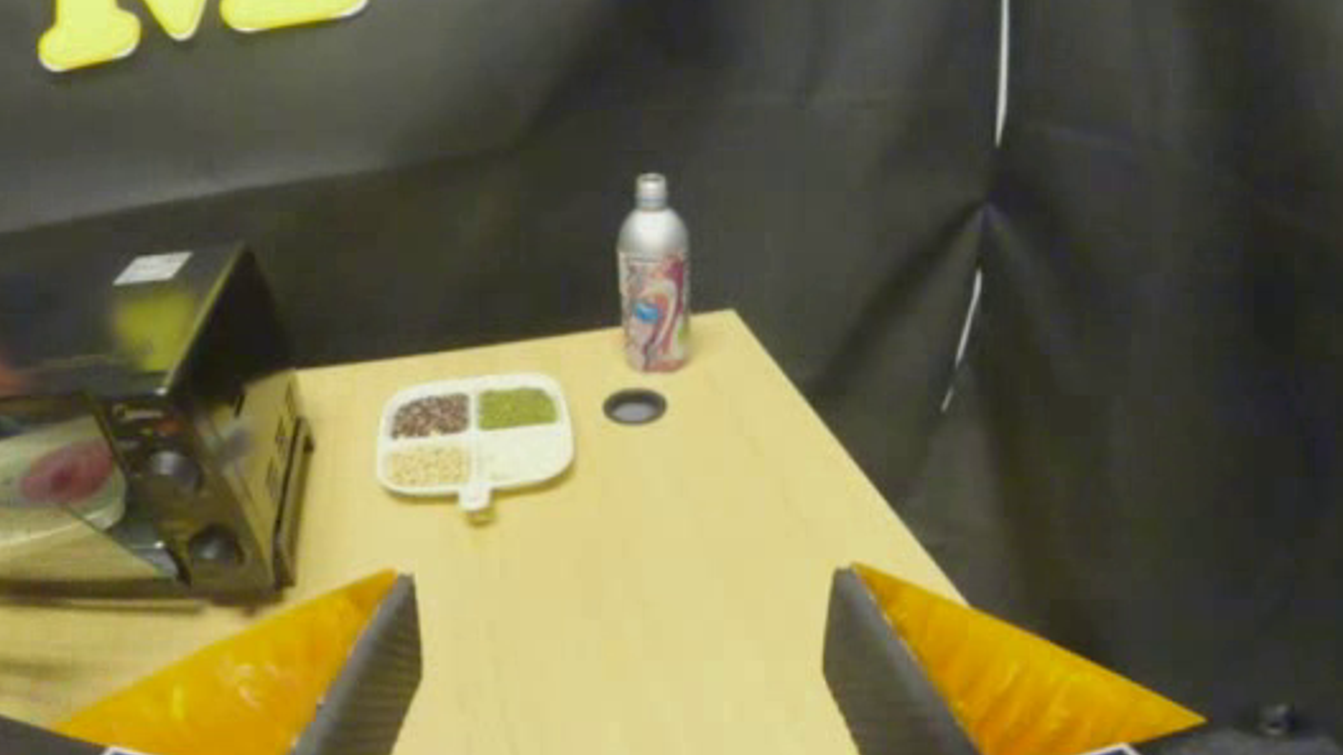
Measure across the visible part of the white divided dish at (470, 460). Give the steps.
True size ≈ 15.8 cm
Opposite edges: (376, 455), (571, 435)
Size in the image = √((571 − 376)² + (455 − 435)²) = 196 px
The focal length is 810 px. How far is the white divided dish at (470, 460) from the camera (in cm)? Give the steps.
Distance = focal length × true size / size in the image = 810 × 15.8 / 196 = 65.3 cm
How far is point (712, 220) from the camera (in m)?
0.843
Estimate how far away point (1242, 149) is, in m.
0.535
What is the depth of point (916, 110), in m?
0.844
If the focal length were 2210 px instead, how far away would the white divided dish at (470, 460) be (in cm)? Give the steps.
Distance = focal length × true size / size in the image = 2210 × 15.8 / 196 = 178.2 cm
